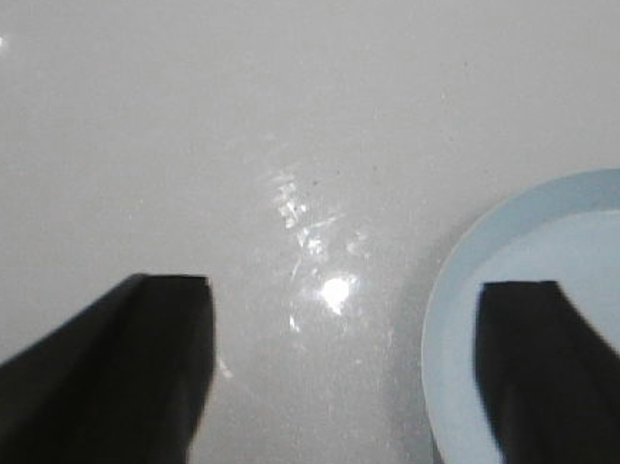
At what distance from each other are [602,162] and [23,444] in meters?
0.31

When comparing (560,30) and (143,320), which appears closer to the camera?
(143,320)

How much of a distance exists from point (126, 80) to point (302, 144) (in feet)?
0.39

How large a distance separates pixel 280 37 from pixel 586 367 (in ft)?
1.16

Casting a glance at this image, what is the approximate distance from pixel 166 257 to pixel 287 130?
0.09 meters

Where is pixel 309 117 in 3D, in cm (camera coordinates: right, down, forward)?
(-0.1, -6.1, 37.2)

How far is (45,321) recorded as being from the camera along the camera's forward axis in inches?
12.56

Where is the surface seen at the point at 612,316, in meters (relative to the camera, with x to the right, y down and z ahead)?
(0.123, 0.034, 0.285)

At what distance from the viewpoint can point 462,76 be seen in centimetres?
37.6

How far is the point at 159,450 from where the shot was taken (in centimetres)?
8.5

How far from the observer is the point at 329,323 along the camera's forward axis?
0.990 ft

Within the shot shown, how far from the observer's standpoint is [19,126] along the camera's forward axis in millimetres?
394

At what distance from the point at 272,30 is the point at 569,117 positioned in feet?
0.59

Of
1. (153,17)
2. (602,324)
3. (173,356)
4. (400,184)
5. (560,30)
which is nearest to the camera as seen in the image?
(173,356)

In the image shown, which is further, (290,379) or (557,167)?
(557,167)

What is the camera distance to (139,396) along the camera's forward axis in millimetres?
89

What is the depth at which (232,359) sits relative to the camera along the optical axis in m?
0.30

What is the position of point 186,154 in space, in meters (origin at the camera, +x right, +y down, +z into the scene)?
(-0.064, -0.040, 0.367)

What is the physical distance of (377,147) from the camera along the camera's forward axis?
354 mm

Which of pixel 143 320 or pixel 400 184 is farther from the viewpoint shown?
pixel 400 184

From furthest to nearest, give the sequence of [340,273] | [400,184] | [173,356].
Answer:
[400,184] > [340,273] > [173,356]

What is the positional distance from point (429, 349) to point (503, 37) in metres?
0.20

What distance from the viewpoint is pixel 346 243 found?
0.32 metres
